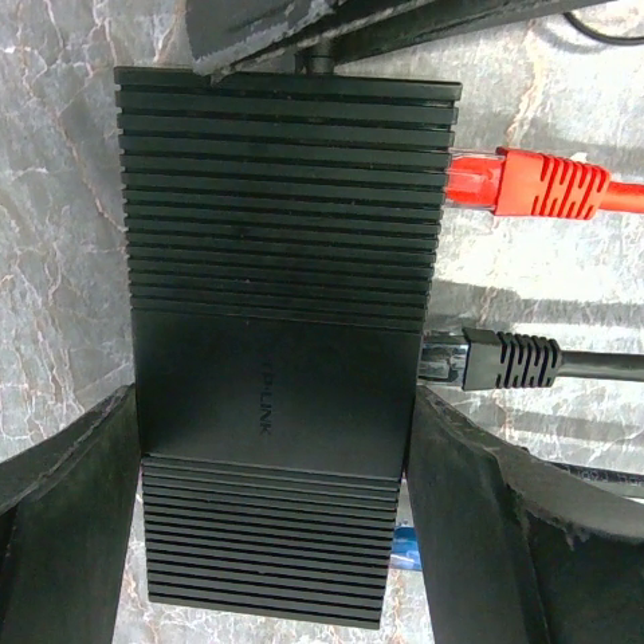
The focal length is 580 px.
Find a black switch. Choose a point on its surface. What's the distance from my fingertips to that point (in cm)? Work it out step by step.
Where the fingertips would meet: pixel (275, 396), depth ≈ 14.9 cm
Black switch: pixel (275, 336), depth ≈ 12.8 cm
Ahead = object depth - fingertip depth = 12.8 - 14.9 = -2.1 cm
Right of the fingertips ≈ 0.0 cm
Down from the fingertips ≈ -1.6 cm
Straight-line distance = √(ahead² + right² + down²) = √((-2.1)² + 0.0² + (-1.6)²) = 2.6 cm
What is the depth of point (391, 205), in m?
0.114
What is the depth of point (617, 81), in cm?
13.0
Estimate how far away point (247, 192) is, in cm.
11.7
